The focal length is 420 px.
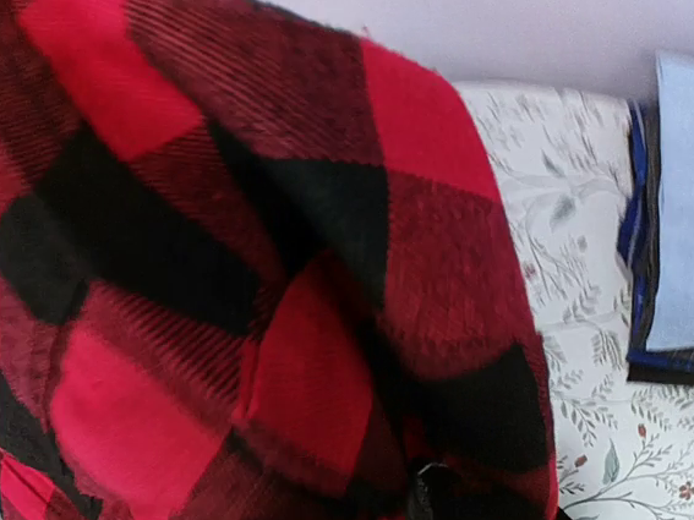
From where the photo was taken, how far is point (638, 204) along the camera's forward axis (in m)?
0.23

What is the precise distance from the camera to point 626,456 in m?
0.22

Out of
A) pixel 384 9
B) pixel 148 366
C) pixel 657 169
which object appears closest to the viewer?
pixel 148 366

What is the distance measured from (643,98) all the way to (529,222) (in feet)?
0.58

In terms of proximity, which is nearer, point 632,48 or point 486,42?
point 632,48

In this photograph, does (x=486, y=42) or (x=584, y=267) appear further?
(x=486, y=42)

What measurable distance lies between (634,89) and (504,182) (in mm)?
168

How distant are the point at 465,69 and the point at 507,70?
4.1 centimetres

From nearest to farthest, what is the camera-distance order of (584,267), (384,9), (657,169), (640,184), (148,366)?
(148,366)
(657,169)
(640,184)
(584,267)
(384,9)

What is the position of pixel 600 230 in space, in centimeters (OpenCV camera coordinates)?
(19.0, -2.2, 27.3)

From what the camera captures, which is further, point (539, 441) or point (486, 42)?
point (486, 42)

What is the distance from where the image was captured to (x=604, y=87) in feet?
1.01

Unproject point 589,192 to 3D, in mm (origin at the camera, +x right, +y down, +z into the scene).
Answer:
(189, -52, 285)

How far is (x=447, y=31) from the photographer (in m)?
0.35

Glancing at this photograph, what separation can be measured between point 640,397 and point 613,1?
0.30m

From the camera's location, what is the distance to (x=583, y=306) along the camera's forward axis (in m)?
0.26

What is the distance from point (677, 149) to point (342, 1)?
1.034 ft

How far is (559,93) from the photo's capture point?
32.1 centimetres

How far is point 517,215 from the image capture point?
0.990 feet

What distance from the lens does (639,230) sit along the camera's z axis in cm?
23.2

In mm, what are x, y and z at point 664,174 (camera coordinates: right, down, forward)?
(175, -47, 182)

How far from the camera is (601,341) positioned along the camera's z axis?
24.9 cm

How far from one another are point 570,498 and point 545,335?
4.62 inches
